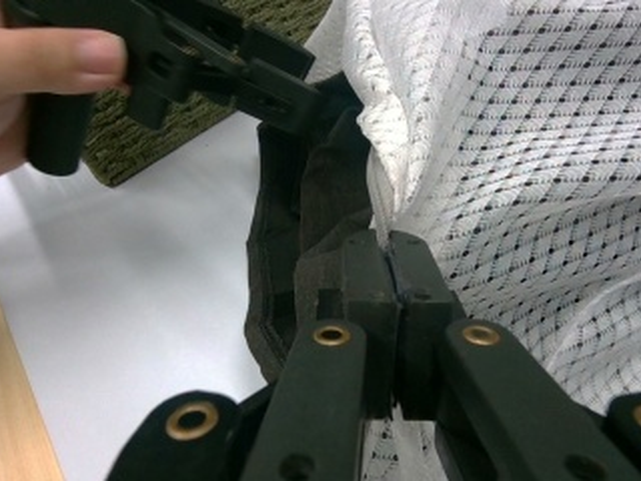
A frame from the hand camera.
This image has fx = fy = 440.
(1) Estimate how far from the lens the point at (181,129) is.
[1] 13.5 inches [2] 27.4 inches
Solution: [1] 13.5 inches
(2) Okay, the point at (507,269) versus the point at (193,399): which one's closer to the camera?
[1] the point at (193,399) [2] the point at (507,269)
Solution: [1] the point at (193,399)
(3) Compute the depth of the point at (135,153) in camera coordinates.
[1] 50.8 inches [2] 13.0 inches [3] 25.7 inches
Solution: [2] 13.0 inches
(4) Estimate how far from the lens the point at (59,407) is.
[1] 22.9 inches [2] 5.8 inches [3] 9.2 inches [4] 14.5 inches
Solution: [3] 9.2 inches
